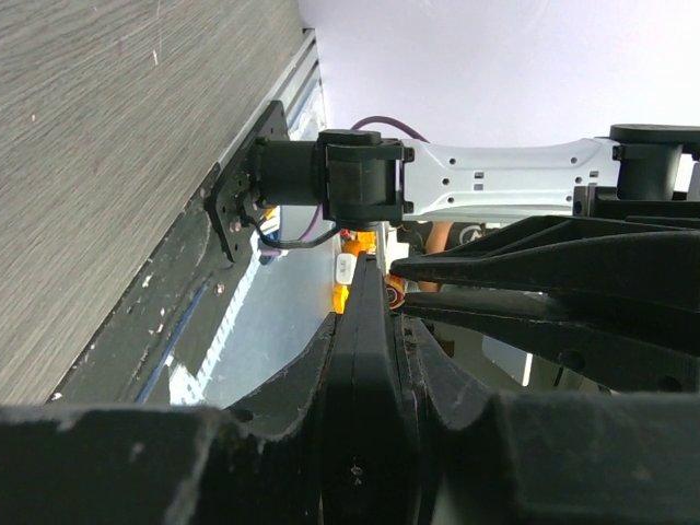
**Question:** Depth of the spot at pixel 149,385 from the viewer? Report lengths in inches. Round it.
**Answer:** ~12 in

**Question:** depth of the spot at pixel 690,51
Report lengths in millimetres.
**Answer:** ~593 mm

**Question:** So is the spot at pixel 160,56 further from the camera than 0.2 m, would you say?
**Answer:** yes

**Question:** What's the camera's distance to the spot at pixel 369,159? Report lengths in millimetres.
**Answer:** ~404 mm

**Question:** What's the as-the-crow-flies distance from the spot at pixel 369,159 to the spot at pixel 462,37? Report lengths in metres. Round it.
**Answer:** ~0.35 m

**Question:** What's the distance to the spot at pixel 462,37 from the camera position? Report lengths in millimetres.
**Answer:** ~636 mm

